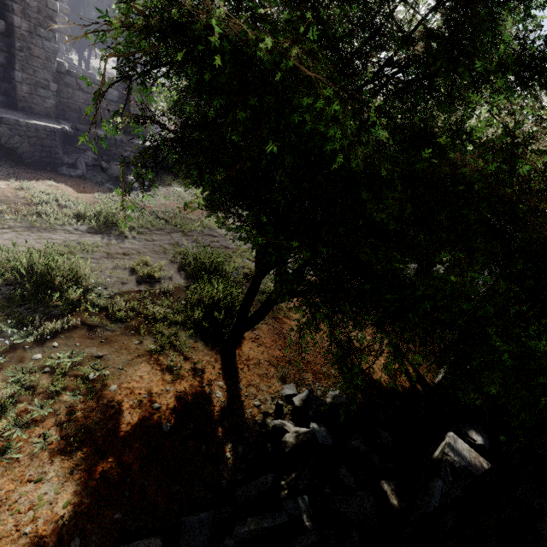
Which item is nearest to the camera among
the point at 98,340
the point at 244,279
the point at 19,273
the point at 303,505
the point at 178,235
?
the point at 303,505

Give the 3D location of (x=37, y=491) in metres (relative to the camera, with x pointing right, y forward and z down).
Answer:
(-2.75, 3.18, 2.53)

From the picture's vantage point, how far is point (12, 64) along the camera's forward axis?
10000 mm

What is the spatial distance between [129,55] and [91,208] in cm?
869

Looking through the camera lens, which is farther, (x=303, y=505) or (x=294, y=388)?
(x=294, y=388)

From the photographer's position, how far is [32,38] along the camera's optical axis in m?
9.93

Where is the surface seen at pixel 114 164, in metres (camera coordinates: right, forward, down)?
(-7.42, 12.80, -5.10)

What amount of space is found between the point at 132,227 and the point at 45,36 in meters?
8.14

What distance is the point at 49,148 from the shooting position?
34.8ft

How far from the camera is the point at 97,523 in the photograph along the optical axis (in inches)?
124

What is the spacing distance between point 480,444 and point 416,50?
566 centimetres

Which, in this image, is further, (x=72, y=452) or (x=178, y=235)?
(x=178, y=235)

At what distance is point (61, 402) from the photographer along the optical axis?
13.3 ft

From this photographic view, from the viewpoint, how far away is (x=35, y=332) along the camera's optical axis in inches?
188

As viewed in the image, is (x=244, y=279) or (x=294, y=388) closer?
(x=294, y=388)

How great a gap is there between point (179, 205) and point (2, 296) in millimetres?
9255

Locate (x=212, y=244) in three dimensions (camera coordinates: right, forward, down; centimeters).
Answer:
(-245, 1095, -115)

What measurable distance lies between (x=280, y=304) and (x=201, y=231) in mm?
4991

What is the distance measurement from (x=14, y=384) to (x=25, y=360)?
0.59 meters

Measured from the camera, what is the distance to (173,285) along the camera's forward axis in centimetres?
764

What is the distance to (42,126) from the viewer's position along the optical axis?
1009 cm

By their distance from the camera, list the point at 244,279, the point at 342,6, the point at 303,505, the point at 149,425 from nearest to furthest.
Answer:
the point at 342,6 < the point at 303,505 < the point at 149,425 < the point at 244,279

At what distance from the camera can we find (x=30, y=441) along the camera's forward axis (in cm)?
353
